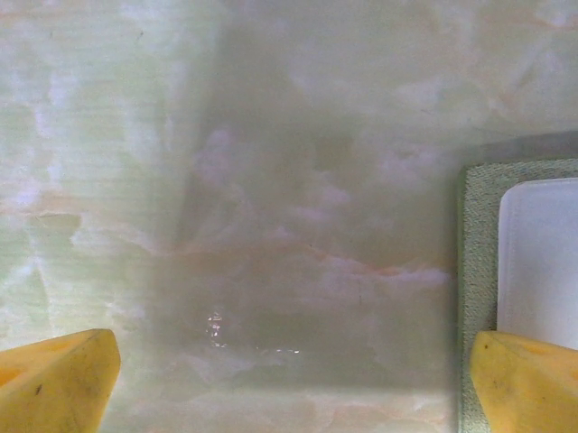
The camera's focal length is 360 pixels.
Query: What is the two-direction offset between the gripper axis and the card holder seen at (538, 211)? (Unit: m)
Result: Shift 0.06 m to the right and 0.03 m up.
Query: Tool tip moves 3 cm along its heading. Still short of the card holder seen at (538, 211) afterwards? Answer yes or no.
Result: no
